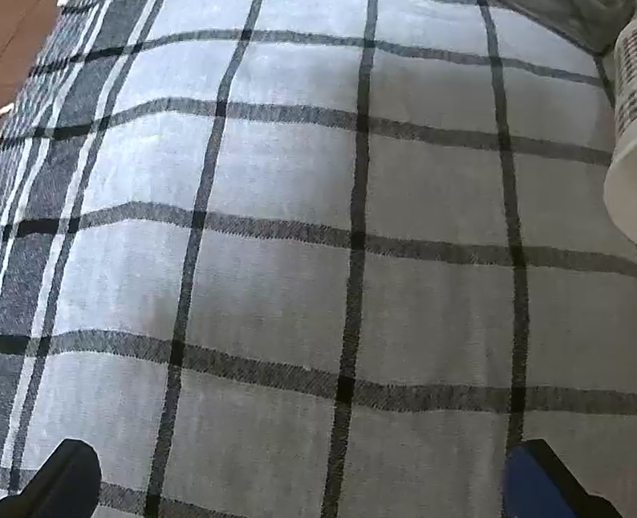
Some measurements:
Under 10 cm from the camera, point x=577, y=55?
Answer:
No.
Find the distance between point x=217, y=62 and the camera.
Answer:
22.2 cm.
what is distance of point x=83, y=290 to the camera
Answer:
17.8 cm.
What distance separates point x=248, y=417 from the camera?
Answer:
15.6 cm.
Depth of point x=148, y=212 from the viewer?
Answer:
19.0 cm.
